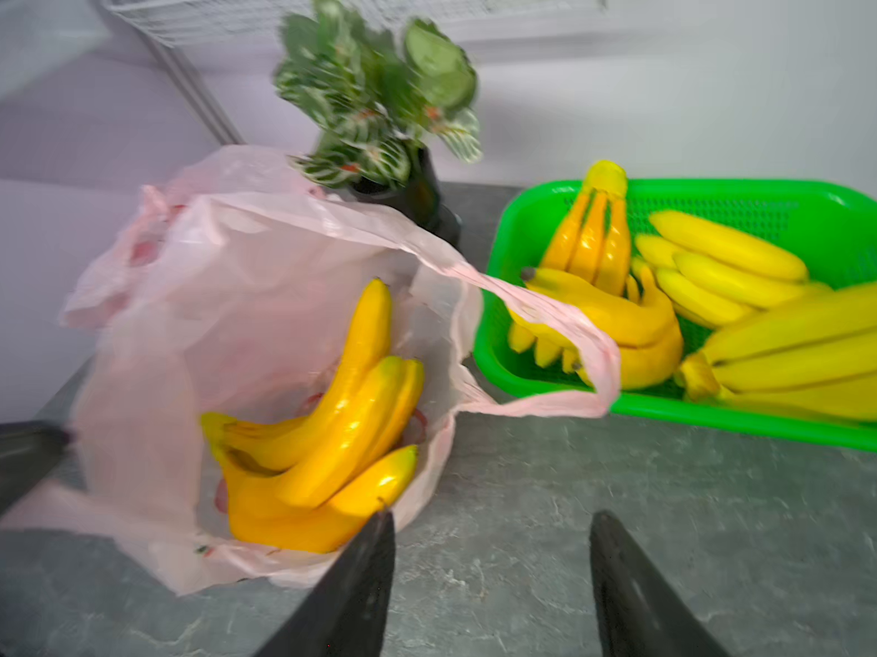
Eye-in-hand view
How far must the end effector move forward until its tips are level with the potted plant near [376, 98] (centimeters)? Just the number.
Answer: 28.1
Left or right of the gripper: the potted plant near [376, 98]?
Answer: left
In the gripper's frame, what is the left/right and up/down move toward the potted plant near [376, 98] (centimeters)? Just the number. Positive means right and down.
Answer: (-9.3, -10.5)
